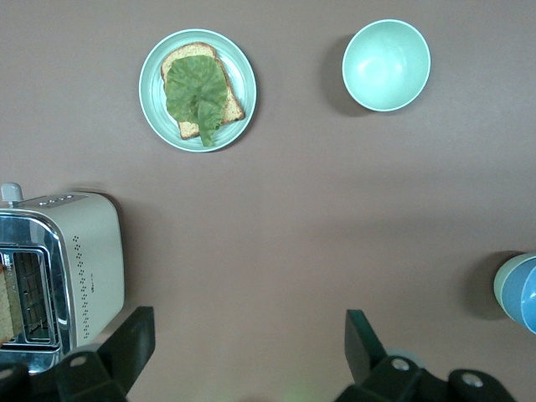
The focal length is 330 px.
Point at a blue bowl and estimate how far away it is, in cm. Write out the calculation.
Position in the image: (514, 286)
Edge pixels: (515, 257), (515, 320)
Apparent size = 320 − 257 = 63 px
True size ≈ 10.7 cm
Depth = focal length × true size / apparent size = 330 × 10.7 / 63 = 56.0 cm
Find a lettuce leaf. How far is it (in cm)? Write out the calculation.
Position in the image: (196, 85)
Edge pixels: (164, 91), (223, 105)
Apparent size = √((223 − 164)² + (105 − 91)²) = 61 px
True size ≈ 10.3 cm
Depth = focal length × true size / apparent size = 330 × 10.3 / 61 = 55.7 cm
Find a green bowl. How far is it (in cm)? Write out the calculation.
Position in the image: (386, 60)
Edge pixels: (386, 19), (386, 110)
Apparent size = 110 − 19 = 91 px
True size ≈ 13.5 cm
Depth = focal length × true size / apparent size = 330 × 13.5 / 91 = 49.0 cm
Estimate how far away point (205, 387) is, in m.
0.678
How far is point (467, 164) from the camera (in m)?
0.573
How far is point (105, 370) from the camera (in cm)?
10.2
